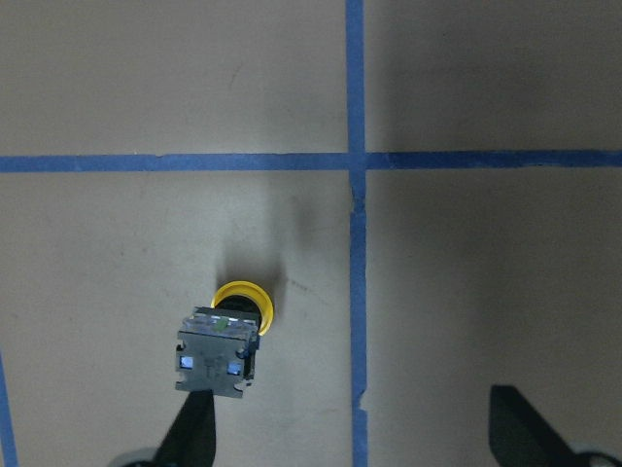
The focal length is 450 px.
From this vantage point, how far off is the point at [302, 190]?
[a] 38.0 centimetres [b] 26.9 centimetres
b
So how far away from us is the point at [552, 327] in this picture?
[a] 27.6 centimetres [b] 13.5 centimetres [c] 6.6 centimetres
a
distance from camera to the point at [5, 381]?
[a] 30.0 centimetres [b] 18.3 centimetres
a
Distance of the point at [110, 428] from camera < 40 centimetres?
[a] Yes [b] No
a
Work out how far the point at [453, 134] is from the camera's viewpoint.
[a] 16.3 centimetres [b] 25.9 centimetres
b
